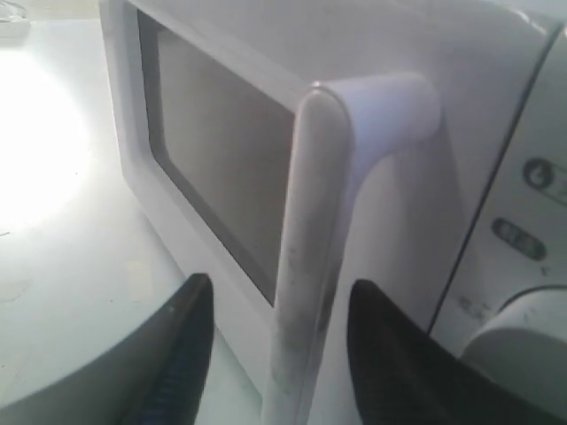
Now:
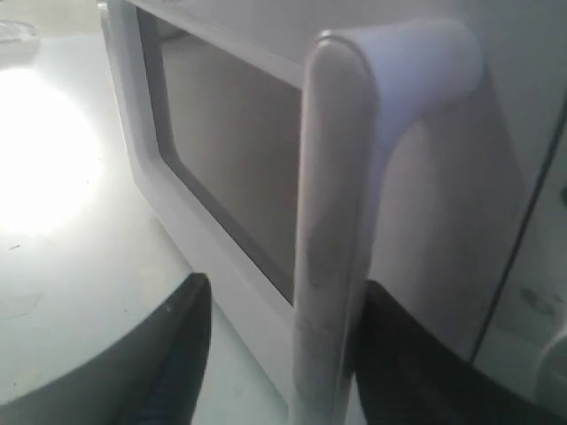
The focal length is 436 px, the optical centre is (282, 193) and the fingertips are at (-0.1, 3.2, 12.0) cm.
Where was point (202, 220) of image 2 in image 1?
[189, 218]
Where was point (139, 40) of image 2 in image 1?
[140, 40]
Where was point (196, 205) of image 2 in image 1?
[183, 204]
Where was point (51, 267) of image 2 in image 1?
[40, 256]
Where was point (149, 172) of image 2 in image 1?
[139, 168]
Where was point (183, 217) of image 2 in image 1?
[171, 215]
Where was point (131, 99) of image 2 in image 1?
[127, 96]
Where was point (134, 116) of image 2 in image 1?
[129, 113]
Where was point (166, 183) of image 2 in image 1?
[155, 181]
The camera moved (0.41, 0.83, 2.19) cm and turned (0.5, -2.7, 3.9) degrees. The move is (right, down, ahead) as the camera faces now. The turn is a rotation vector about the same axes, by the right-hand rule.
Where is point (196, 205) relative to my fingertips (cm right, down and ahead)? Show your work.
In image 1: (183, 204)
Lens distortion: small
Without the rotation = (183, 204) rotated by (-0.5, 2.7, -3.9) degrees = (205, 214)
Parallax in x = 205 - 196 = 9 px, too small to triangulate
Depth by eye ≈ 28.9 cm
Right of the camera = (x - centre x) × depth / focal length = (196 - 282) × 28.9 / 436 = -5.7 cm
Down from the camera = (y - centre y) × depth / focal length = (205 - 193) × 28.9 / 436 = 0.8 cm
Offset = (right, down, depth) - fingertips = (-5.7, 0.8, 28.9) - (-0.1, 3.2, 12.0) = (-5.6, -2.4, 16.9) cm
Between the fingers? no
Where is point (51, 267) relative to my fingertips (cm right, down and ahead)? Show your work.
In image 1: (40, 256)
Lens distortion: small
Without the rotation = (40, 256) rotated by (-0.5, 2.7, -3.9) degrees = (71, 274)
Parallax in x = 71 - 51 = 20 px
Pixels from centre = 71 - 282 = -211 px
Depth = (focal length × move right - pixels from centre × move ahead) / parallax = (436 × 0.41 - (-211) × 2.19) / 20 = (178.76 - (-462.09)) / 20 = 640.85 / 20 = 32.0 cm
Right of the camera ≈ -16.7 cm
Down from the camera ≈ 5.4 cm
Offset = (right, down, depth) - fingertips = (-16.7, 5.4, 32.0) - (-0.1, 3.2, 12.0) = (-16.6, 2.2, 20.0) cm
Between the fingers? no
